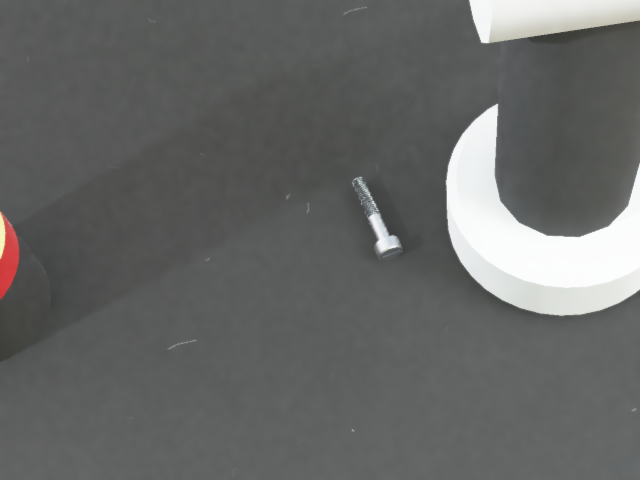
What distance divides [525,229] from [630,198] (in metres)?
0.044

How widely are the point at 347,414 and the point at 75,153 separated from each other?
0.616ft

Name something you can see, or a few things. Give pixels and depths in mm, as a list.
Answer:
- bolt [385, 241]: 465 mm

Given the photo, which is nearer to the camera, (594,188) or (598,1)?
(598,1)

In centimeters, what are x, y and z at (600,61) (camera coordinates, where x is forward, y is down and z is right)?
(33.0, -5.4, 8.6)

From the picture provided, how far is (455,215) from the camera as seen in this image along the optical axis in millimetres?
443

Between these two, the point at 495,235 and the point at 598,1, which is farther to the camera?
the point at 495,235

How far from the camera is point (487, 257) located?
0.433 meters

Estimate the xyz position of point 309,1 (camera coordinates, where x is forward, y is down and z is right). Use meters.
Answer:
(0.547, -0.121, -0.005)

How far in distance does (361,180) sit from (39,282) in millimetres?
148

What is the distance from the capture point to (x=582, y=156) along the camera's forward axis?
1.237 ft

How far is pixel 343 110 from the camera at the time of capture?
0.513 metres

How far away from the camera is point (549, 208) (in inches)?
16.22

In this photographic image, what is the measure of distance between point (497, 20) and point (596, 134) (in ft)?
0.284

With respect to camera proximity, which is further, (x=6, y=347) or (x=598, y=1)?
(x=6, y=347)

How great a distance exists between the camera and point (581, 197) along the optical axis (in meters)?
0.402

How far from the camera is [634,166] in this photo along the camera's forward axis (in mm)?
401

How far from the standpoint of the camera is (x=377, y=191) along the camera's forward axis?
490mm
